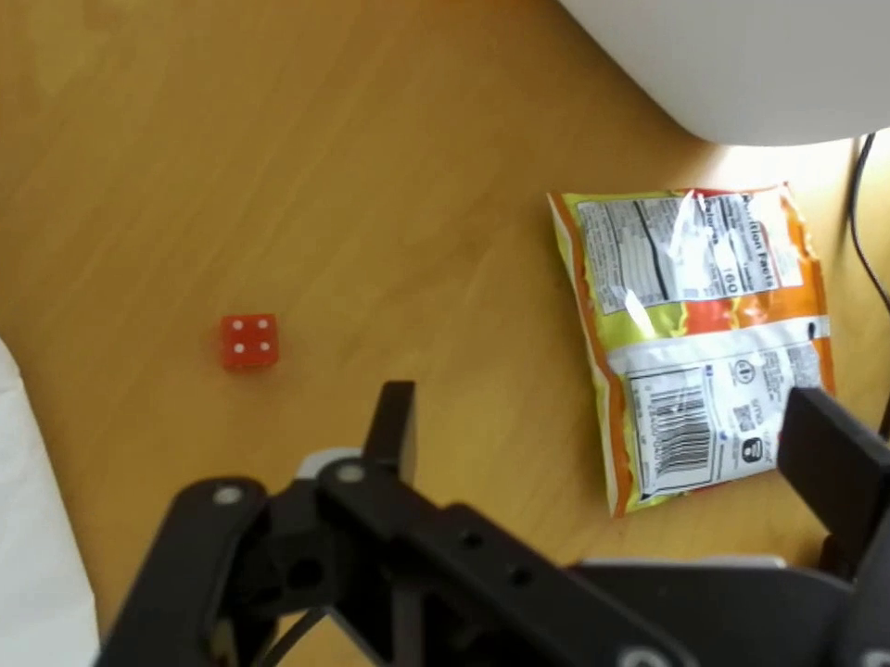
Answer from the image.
estimated width of the red die at (x=248, y=341): 17mm.
the red die at (x=248, y=341) depth: 204mm.
camera-to-empty packet at (x=678, y=343) distance: 255mm.
